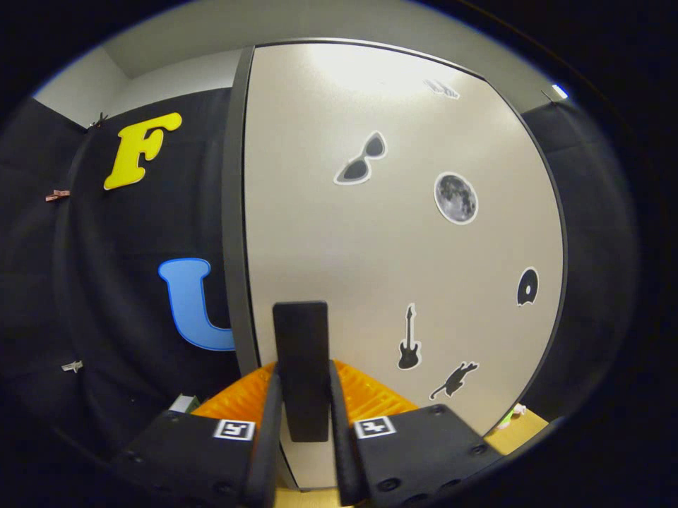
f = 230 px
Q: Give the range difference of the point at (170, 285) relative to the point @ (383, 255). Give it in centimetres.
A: I'd say 30.3cm.
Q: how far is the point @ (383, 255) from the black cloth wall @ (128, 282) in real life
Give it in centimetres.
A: Estimated: 65.9cm.
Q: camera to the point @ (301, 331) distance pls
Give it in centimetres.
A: About 12.3cm from the camera.
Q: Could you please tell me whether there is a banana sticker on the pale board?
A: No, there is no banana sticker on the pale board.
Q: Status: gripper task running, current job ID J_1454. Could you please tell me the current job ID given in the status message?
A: The current job ID is J_1454.
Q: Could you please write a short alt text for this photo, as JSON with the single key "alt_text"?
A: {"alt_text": "Wide-angle view of a gripper in front of a pale board with black and grey stickers, beside dark cloth with colourful letters."}
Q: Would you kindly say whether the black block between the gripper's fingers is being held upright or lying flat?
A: Held upright
